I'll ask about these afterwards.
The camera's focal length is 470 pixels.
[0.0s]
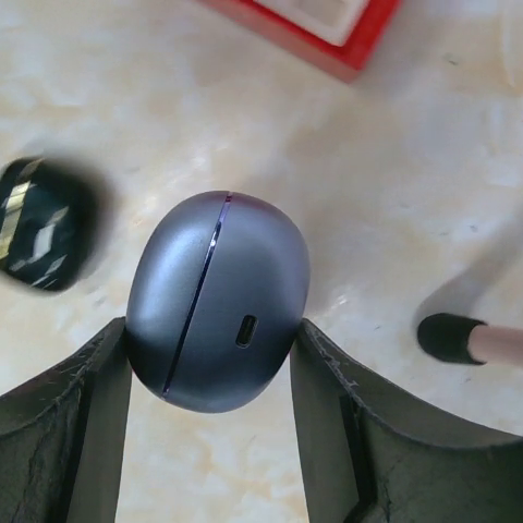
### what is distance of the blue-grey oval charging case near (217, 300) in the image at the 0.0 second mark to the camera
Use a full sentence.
The blue-grey oval charging case near (217, 300) in the image at the 0.0 second mark has a depth from the camera of 12.0 cm.

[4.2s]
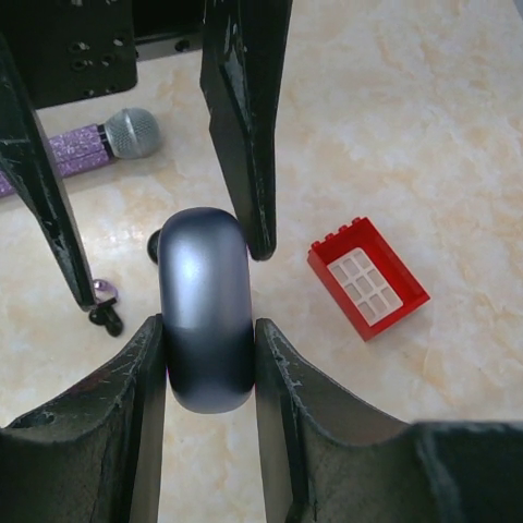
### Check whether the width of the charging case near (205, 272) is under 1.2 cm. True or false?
False.

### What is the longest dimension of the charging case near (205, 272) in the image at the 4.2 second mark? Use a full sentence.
In the real world, the longest dimension of the charging case near (205, 272) in the image at the 4.2 second mark is about 6.2 cm.

